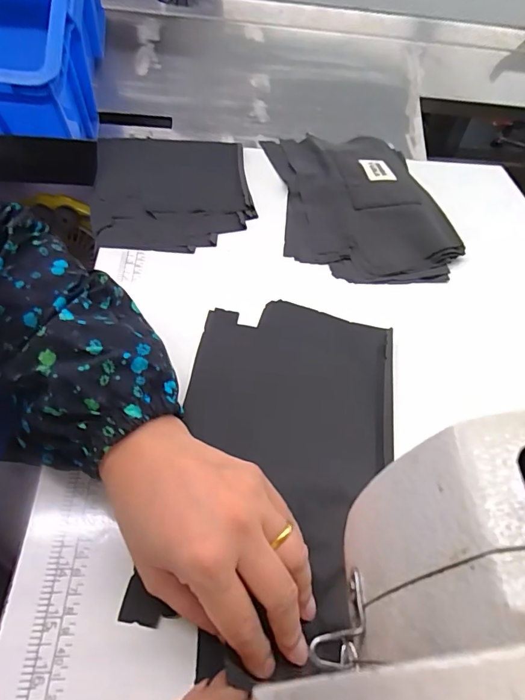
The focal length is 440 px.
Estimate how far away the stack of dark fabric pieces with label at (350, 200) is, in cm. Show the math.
Edge pixels: (283, 248), (465, 246)
Physical size ≈ 22.1 cm
Size in the image = √((465 - 283)² + (248 - 246)²) = 182 px
Distance = focal length × physical size / size in the image = 440 × 22.1 / 182 = 53.4 cm
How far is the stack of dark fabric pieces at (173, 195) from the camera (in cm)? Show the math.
Edge pixels: (90, 203), (253, 202)
Physical size ≈ 19.6 cm
Size in the image = √((253 - 90)² + (203 - 202)²) = 163 px
Distance = focal length × physical size / size in the image = 440 × 19.6 / 163 = 52.9 cm
